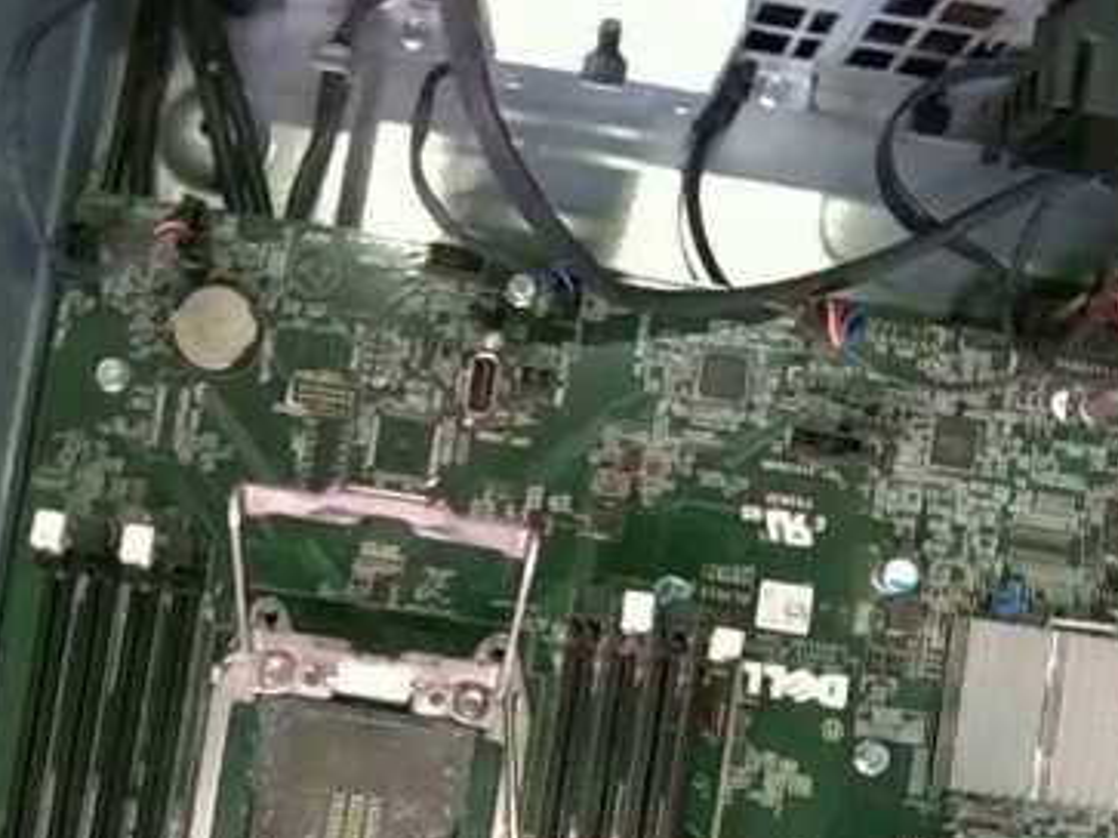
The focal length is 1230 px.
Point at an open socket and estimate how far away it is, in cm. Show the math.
Position in the image: (358, 811)
Opposite edges: (203, 754), (522, 773)
Size in pixels = sqrt((522 - 203)^2 + (773 - 754)^2) = 320 px
Actual size: about 7.6 cm
Depth = focal length * actual size / size in pixels = 1230 * 7.6 / 320 = 29.2 cm
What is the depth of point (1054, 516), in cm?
29.7
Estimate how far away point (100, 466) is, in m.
0.294
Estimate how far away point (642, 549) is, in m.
0.296
